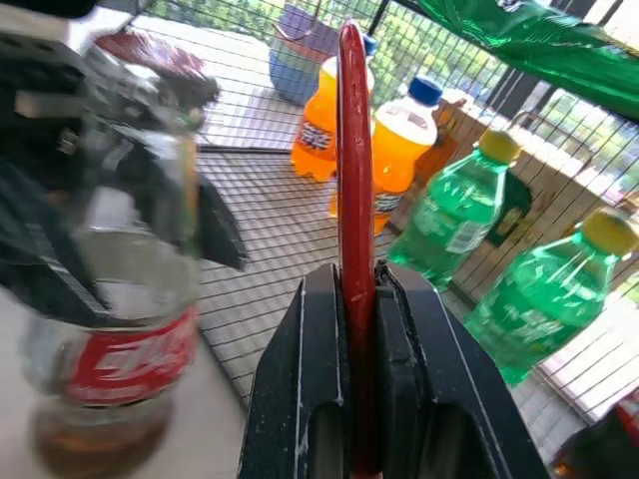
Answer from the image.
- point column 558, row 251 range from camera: 24.4 centimeters.
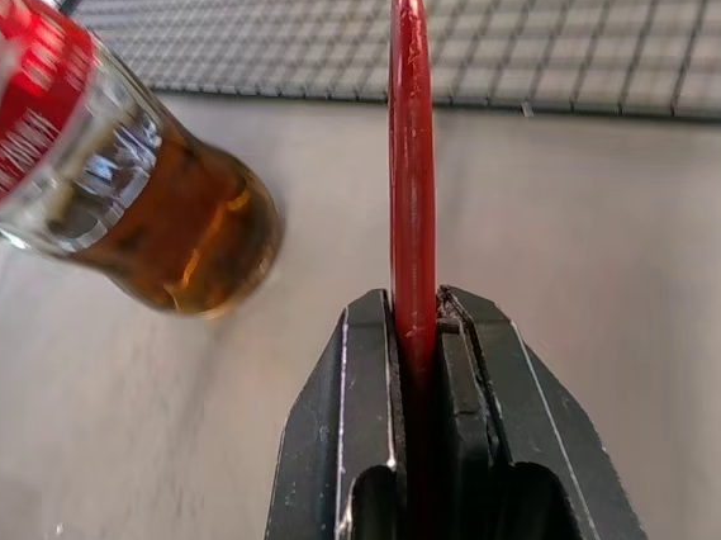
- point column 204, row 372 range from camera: 16.4 centimeters.
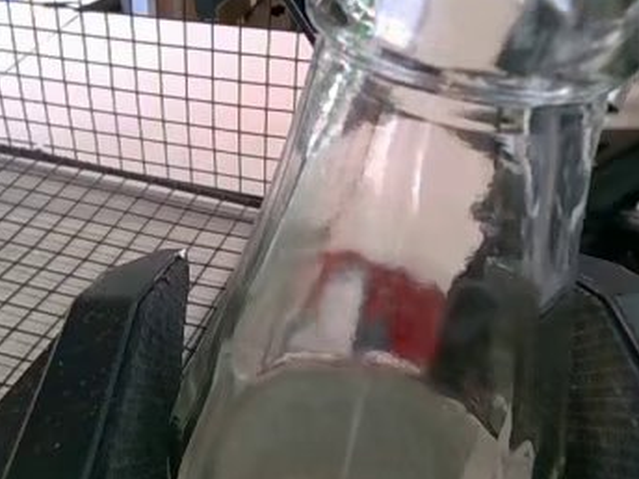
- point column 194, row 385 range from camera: 8.2 centimeters.
